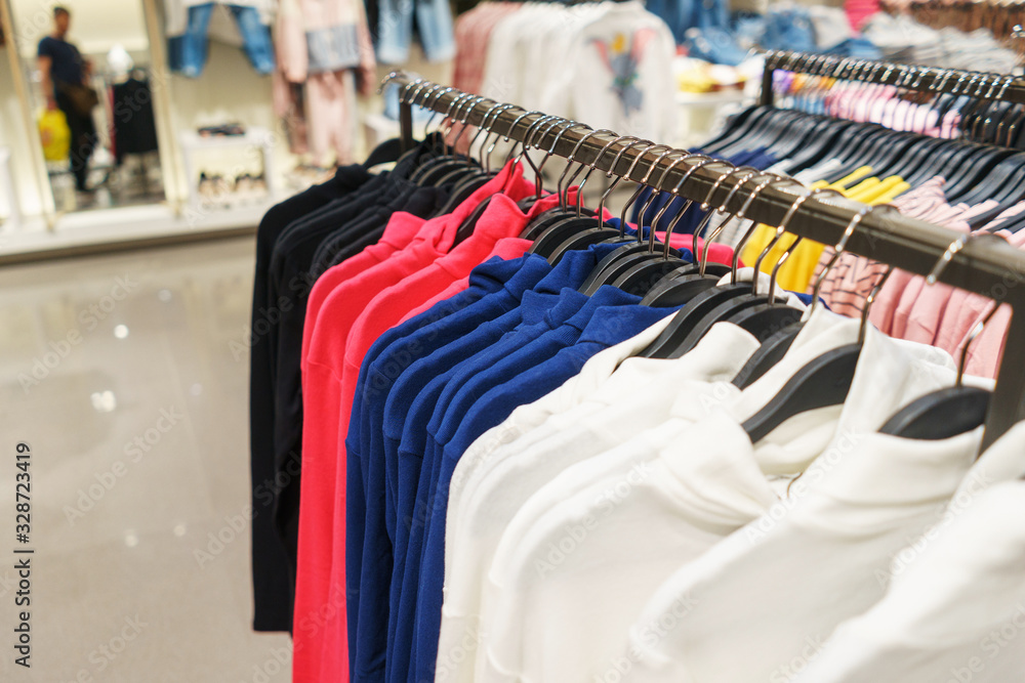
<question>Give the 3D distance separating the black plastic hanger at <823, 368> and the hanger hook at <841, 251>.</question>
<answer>The straight-line distance between the black plastic hanger at <823, 368> and the hanger hook at <841, 251> is 3.7 inches.</answer>
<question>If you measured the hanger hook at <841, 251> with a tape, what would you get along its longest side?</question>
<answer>Tip to tip, the hanger hook at <841, 251> measures about 3.7 inches.</answer>
